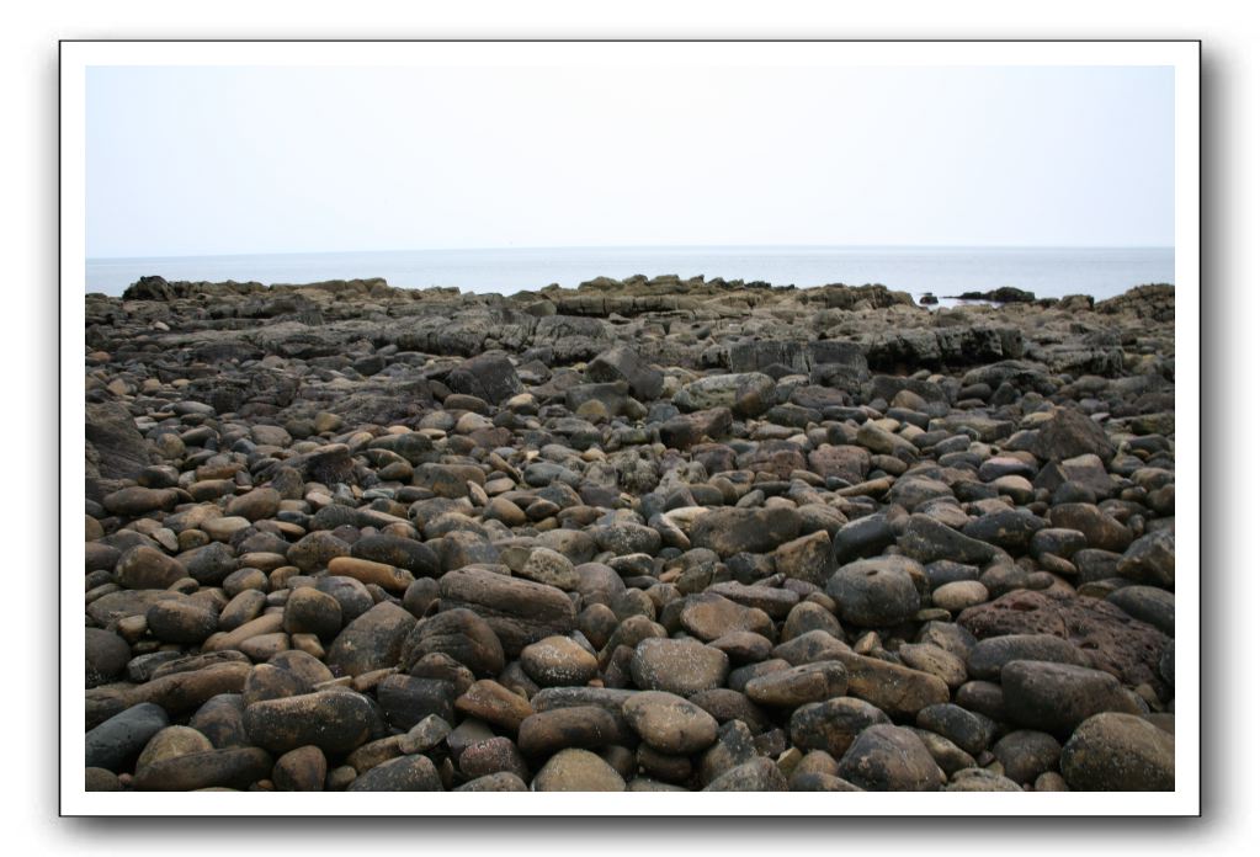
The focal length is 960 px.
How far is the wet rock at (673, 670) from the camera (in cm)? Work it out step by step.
Edge pixels: (630, 666), (729, 666)
Real size ≈ 23.8 cm
Apparent size = 729 − 630 = 99 px
Distance = focal length × real size ÷ apparent size = 960 × 23.8 ÷ 99 = 230.8 cm
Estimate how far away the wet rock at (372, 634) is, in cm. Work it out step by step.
Edge pixels: (334, 670), (413, 615)
Real size ≈ 24.7 cm
Apparent size = √((413 − 334)² + (670 − 615)²) = 96 px
Distance = focal length × real size ÷ apparent size = 960 × 24.7 ÷ 96 = 247.0 cm
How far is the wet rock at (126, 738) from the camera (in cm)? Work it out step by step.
Edge pixels: (85, 762), (166, 713)
Real size ≈ 22.2 cm
Apparent size = √((166 − 85)² + (762 − 713)²) = 95 px
Distance = focal length × real size ÷ apparent size = 960 × 22.2 ÷ 95 = 224.3 cm
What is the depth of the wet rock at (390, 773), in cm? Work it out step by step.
Edge pixels: (348, 787), (443, 787)
Real size ≈ 21.3 cm
Apparent size = 443 − 348 = 95 px
Distance = focal length × real size ÷ apparent size = 960 × 21.3 ÷ 95 = 215.2 cm
